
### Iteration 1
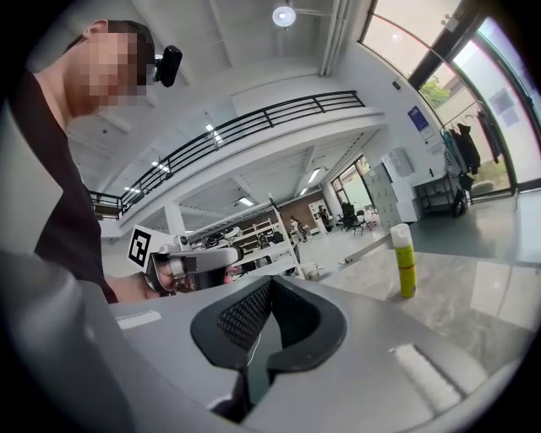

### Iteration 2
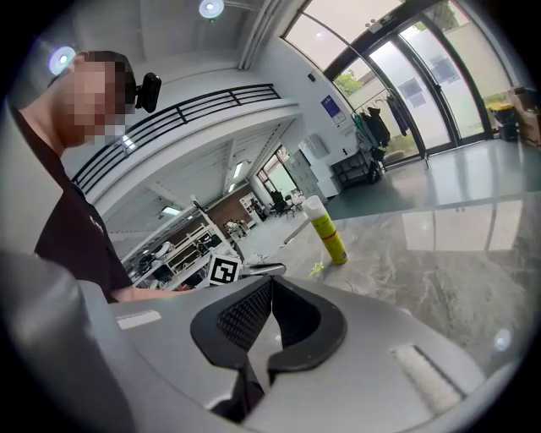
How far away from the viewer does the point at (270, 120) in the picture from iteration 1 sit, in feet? about 8.0 feet
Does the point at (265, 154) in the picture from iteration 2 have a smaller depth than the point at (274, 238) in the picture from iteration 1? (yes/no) yes
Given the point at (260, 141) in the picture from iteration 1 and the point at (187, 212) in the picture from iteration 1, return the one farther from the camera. the point at (187, 212) in the picture from iteration 1
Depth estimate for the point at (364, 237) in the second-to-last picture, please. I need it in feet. about 11.0 feet
